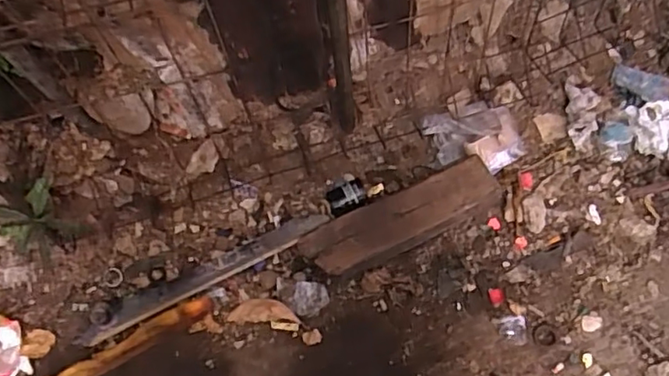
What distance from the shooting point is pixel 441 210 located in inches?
48.58

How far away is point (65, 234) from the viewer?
124.3 centimetres

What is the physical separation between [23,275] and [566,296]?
3.870ft

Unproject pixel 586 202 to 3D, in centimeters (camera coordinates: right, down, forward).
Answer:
(57.7, 3.4, 132.1)

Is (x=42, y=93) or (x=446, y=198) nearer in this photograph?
(x=42, y=93)

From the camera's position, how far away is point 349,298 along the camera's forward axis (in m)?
1.270

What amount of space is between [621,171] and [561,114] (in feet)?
0.626

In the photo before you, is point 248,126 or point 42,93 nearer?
point 42,93

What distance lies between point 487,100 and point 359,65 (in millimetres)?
330

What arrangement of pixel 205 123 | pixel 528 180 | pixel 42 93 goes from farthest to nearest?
pixel 528 180 > pixel 205 123 > pixel 42 93

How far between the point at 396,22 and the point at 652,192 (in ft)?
2.400

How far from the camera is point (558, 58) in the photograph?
134.0 cm

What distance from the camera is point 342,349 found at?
1231 millimetres

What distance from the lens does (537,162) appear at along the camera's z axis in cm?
134.1

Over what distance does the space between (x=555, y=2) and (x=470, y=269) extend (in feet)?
2.030

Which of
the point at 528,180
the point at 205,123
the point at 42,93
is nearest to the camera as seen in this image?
the point at 42,93

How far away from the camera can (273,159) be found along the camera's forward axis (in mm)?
1324

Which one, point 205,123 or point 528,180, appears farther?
point 528,180

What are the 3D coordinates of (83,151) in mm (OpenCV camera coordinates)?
(-502, -73, 1196)

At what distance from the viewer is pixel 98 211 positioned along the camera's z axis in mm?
1265

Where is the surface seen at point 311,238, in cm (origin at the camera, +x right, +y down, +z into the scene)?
(-4.8, 10.9, 126.5)

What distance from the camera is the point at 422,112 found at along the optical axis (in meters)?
1.335

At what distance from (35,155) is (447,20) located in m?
0.866
